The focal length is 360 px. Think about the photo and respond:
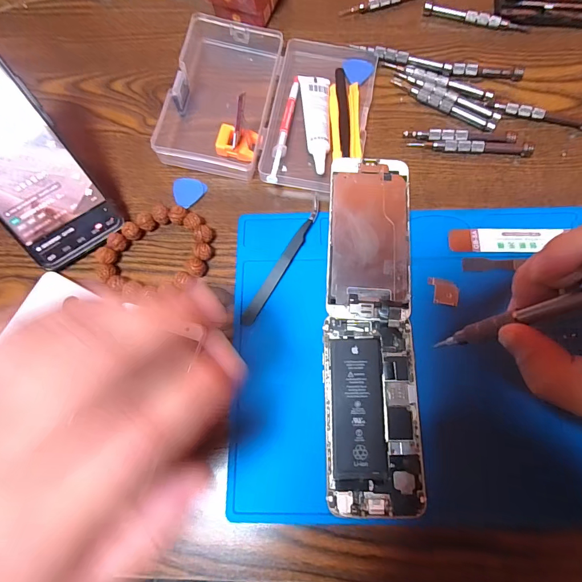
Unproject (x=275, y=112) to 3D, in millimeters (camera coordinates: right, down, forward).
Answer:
(-13, -161, 319)

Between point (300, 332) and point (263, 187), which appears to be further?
point (263, 187)

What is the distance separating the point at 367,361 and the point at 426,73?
0.874 ft

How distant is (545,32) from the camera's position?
0.334 metres

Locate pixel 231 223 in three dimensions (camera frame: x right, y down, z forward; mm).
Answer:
(-51, -59, 311)

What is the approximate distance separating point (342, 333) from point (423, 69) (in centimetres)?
25.5

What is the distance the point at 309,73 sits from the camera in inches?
13.17

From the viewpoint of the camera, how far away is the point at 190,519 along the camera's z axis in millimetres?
256

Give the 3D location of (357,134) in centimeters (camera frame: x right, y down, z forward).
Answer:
(5.9, -13.9, 31.2)

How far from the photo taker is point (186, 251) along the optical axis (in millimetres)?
306

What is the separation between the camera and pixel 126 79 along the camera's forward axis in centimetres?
35.6

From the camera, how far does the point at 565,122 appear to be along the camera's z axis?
308 millimetres

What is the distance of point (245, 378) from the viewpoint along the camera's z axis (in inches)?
10.80

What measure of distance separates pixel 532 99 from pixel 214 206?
30.7 centimetres

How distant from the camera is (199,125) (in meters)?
0.336

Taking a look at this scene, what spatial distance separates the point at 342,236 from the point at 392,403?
0.427 feet

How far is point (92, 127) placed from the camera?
337mm

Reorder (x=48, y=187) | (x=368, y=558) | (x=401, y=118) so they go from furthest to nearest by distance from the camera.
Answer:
(x=401, y=118)
(x=48, y=187)
(x=368, y=558)

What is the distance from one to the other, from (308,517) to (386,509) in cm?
5.2

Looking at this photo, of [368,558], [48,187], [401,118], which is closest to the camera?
[368,558]

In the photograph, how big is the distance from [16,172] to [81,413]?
0.242 metres

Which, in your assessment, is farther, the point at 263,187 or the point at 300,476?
the point at 263,187

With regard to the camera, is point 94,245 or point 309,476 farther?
point 94,245
